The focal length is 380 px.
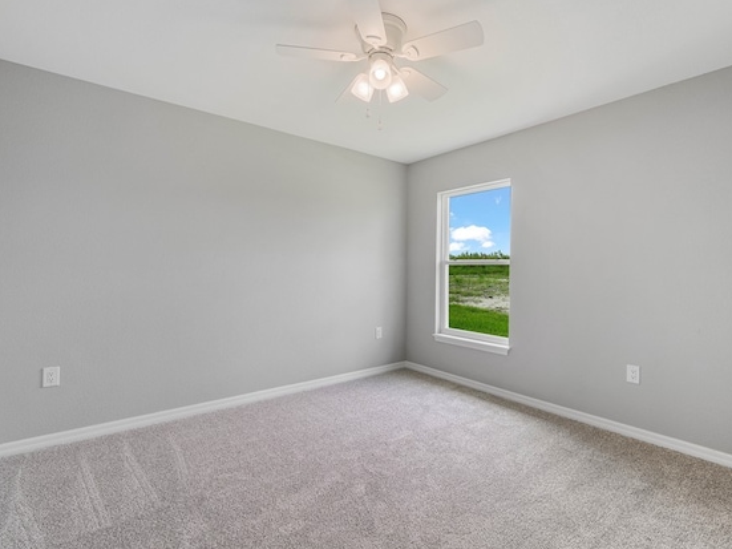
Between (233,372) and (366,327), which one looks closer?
(233,372)

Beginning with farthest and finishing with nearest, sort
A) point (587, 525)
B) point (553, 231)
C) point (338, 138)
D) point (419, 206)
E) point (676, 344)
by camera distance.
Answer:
1. point (419, 206)
2. point (338, 138)
3. point (553, 231)
4. point (676, 344)
5. point (587, 525)

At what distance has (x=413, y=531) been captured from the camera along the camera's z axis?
167 cm

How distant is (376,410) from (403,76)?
238 cm

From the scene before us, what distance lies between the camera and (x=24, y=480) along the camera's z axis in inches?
83.3

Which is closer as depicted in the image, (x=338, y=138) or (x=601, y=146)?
(x=601, y=146)

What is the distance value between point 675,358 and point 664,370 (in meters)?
0.10

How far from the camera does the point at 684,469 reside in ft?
6.85

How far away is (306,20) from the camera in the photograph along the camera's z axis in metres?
1.85

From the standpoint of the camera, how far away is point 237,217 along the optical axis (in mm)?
3182

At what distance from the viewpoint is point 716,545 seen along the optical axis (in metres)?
1.53

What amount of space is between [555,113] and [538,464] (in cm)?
245

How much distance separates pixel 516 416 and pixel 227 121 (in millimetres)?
3234

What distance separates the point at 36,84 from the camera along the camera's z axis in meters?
2.43

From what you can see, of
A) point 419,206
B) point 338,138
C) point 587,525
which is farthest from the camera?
point 419,206

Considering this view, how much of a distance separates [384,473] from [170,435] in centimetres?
149

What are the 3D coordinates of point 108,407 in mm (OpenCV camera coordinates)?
(-1713, 885, 2690)

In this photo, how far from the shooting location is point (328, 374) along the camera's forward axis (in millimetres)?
3721

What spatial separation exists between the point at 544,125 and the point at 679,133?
95 cm

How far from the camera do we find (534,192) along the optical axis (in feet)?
10.1

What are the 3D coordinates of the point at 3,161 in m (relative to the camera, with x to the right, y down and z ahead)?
(-2.11, -0.66, 2.35)

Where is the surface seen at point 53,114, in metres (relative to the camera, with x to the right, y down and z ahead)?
(-1.94, -1.00, 2.48)

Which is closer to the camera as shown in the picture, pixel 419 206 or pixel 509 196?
pixel 509 196
